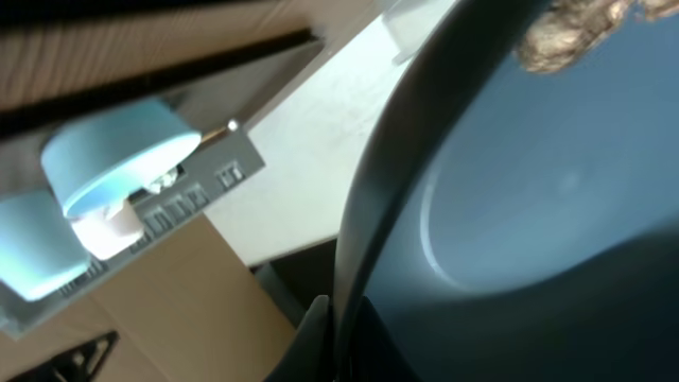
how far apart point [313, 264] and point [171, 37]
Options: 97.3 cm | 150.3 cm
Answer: 97.3 cm
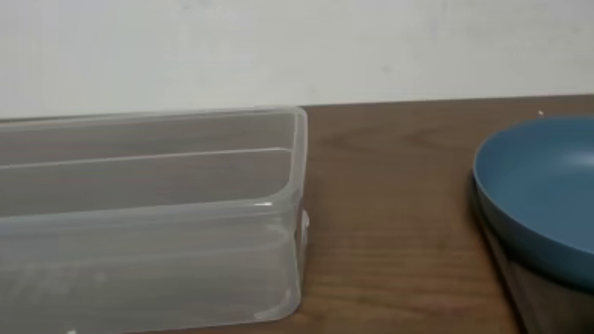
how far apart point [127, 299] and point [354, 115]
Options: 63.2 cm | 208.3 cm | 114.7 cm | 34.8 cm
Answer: 34.8 cm
